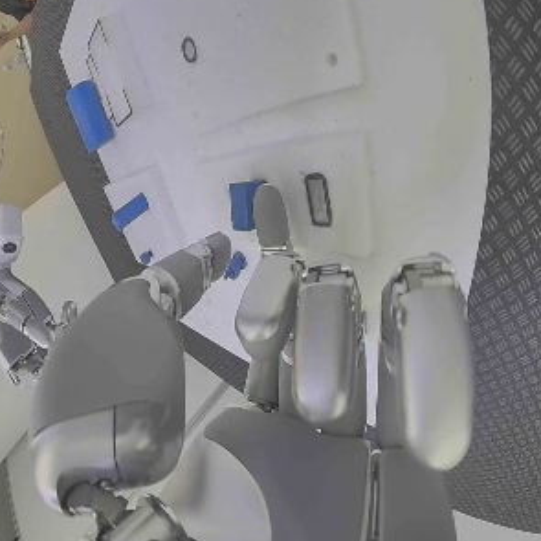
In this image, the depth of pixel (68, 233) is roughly 105 cm.
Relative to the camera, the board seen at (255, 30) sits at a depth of 9 cm.
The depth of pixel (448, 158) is 9 cm.
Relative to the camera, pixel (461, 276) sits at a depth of 11 cm.
